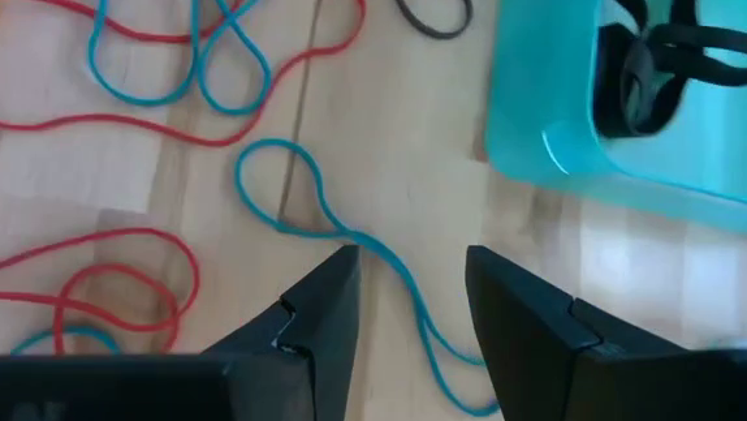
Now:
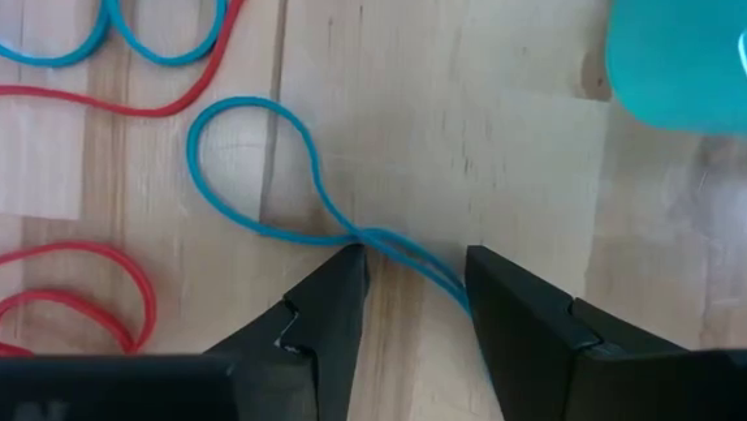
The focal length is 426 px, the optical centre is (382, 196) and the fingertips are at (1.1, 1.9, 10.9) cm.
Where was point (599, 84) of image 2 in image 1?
[481, 152]
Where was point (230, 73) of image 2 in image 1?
[266, 123]
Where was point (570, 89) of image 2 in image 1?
[466, 153]
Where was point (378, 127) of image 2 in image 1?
[357, 165]
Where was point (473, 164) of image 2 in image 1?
[413, 194]
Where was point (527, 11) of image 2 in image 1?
[443, 108]
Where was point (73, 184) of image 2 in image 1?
[146, 187]
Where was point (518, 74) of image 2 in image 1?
[438, 143]
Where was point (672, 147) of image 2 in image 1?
[519, 193]
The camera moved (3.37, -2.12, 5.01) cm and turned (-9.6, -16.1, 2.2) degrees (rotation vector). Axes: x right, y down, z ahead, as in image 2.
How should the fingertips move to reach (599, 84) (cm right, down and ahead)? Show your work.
In image 1: (481, 152)
Lens distortion: small
Corrected for the turn = (481, 152) rotated by (9.6, 16.1, -2.2) degrees = (623, 61)
Shift in x = 623 - 599 = 24 px
Pixels from centre = 623 - 382 = 241 px
Depth = (focal length · move right - pixels from centre · move ahead) / shift = (426 · 3.37 - 241 · 5.01) / 24 = (1435.62 - 1207.41) / 24 = 228.21 / 24 = 9.5 cm
Right of the camera = (x - centre x) · depth / focal length = (599 - 382) · 9.5 / 426 = 4.8 cm
Down from the camera = (y - centre y) · depth / focal length = (84 - 196) · 9.5 / 426 = -2.5 cm
From the fingertips = (right, down, depth) - fingertips = (4.8, -2.5, 9.5) - (1.1, 1.9, 10.9) = (3.7, -4.4, -1.4) cm
If I closed now, would that point be between the fingertips? no
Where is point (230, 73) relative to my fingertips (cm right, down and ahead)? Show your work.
In image 1: (266, 123)
Lens distortion: small
Corrected for the turn = (266, 123) rotated by (9.6, 16.1, -2.2) degrees = (382, 53)
Shift in x = 382 - 230 = 152 px
Pixels from centre = 382 - 382 = 0 px
Depth = (focal length · move right - pixels from centre · move ahead) / shift = (426 · 3.37 - 0 · 5.01) / 152 = (1435.62 - 0) / 152 = 1435.62 / 152 = 9.4 cm
Right of the camera = (x - centre x) · depth / focal length = (230 - 382) · 9.4 / 426 = -3.4 cm
Down from the camera = (y - centre y) · depth / focal length = (73 - 196) · 9.4 / 426 = -2.7 cm
From the fingertips = (right, down, depth) - fingertips = (-3.4, -2.7, 9.4) - (1.1, 1.9, 10.9) = (-4.5, -4.6, -1.5) cm
If I closed now, would that point be between the fingertips? no
